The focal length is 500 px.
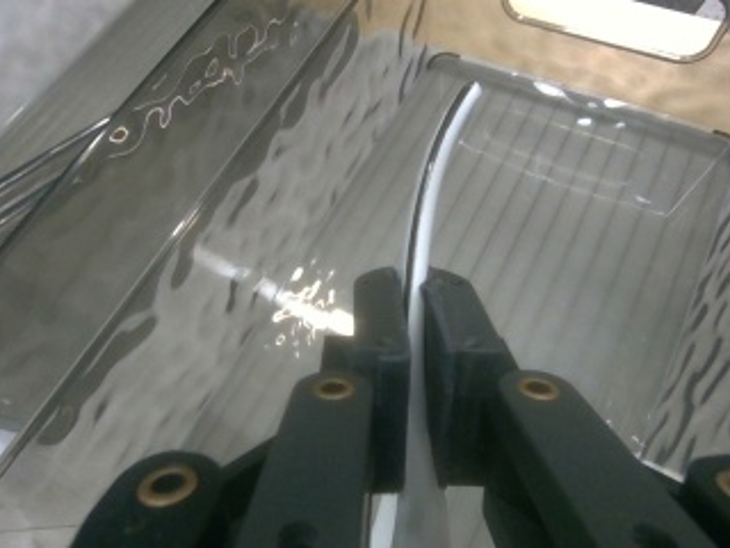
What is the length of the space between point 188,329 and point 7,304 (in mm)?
55

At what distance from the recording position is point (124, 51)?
11.39 inches

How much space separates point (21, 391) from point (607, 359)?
0.700 feet

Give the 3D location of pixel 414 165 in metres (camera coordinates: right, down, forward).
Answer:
(0.023, -0.050, 0.231)

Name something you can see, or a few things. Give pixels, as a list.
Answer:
- thin white handle (430, 206)

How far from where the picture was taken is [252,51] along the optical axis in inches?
7.90

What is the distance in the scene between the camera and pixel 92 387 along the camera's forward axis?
0.136 meters

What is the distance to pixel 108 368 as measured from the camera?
0.457 ft

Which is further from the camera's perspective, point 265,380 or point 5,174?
point 5,174

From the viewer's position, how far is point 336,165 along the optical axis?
0.703 ft

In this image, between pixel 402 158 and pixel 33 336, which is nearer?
pixel 33 336

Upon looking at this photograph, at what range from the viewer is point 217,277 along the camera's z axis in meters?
0.169

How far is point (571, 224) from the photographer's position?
21.0 centimetres

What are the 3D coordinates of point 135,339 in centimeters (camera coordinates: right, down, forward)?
(-6.7, 1.9, 14.5)

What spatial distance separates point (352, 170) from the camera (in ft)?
0.751

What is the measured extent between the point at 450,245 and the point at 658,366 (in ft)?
0.297

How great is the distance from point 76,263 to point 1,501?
0.078 meters
